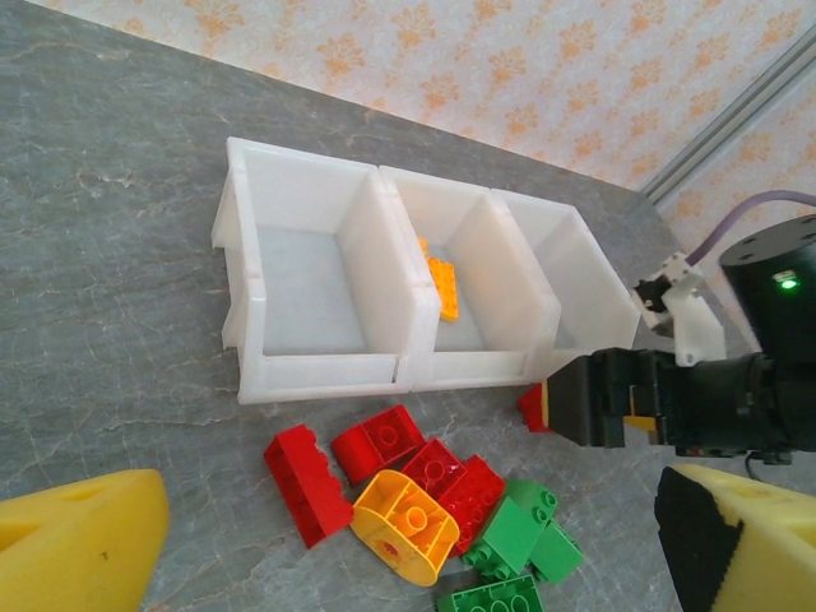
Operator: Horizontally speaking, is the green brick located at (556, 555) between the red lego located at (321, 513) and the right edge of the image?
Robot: yes
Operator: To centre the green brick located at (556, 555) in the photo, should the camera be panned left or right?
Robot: right
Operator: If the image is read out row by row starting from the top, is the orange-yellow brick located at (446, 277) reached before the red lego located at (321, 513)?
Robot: yes
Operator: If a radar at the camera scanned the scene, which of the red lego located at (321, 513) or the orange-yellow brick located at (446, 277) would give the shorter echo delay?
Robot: the red lego
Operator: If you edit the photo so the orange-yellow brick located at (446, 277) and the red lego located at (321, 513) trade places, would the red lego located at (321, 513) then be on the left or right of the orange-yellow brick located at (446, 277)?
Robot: right
